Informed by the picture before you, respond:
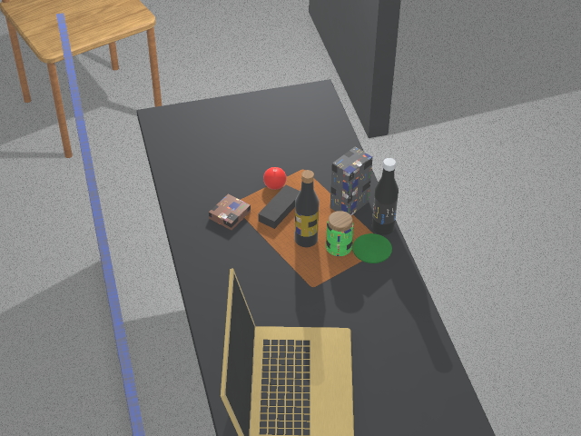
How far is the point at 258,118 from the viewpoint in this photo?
3093 mm

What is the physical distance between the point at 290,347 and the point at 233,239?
391 millimetres

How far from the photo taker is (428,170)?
385.6cm

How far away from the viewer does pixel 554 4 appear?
4608mm

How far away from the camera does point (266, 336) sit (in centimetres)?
251.2

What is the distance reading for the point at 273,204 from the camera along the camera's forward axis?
2.800 metres

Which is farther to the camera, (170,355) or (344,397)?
(170,355)

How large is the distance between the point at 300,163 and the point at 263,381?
761 millimetres

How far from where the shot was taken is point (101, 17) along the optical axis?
3723 millimetres

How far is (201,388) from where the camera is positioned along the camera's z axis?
3.174 meters

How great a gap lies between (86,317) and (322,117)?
3.275ft

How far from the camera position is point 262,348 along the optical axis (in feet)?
8.161

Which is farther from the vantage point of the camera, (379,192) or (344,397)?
(379,192)

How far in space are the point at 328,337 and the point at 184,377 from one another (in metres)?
0.827

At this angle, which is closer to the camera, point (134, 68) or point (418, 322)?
point (418, 322)

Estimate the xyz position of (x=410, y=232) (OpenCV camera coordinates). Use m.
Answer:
(0.414, 0.052, 3.633)

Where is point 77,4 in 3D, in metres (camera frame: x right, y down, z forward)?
(-0.762, -0.766, 3.781)

